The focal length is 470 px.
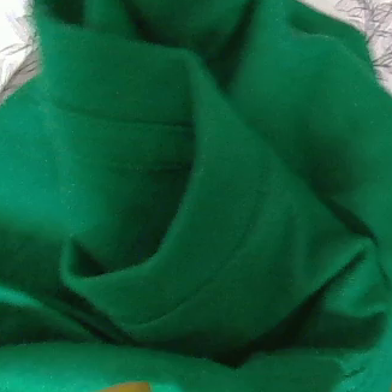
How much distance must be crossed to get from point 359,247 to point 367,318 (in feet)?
0.06

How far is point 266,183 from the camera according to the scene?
0.10 m

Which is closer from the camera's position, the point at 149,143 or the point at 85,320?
the point at 149,143

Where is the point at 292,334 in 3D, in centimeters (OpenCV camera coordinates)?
(2.5, 3.5, 11.6)

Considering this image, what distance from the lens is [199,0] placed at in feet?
0.34

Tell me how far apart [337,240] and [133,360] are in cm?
5.6

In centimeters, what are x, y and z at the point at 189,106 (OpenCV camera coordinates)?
(-0.1, -1.8, 9.8)

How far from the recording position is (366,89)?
104 mm

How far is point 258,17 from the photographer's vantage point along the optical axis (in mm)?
102

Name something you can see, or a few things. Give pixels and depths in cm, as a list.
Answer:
- t-shirt (204, 224): 9.9 cm

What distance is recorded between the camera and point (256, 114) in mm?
106

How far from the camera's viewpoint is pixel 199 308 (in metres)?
0.11

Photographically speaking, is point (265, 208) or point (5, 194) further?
point (5, 194)

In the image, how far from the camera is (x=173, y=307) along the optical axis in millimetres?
105

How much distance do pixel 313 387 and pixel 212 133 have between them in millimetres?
56

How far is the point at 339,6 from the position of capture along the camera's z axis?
125 mm
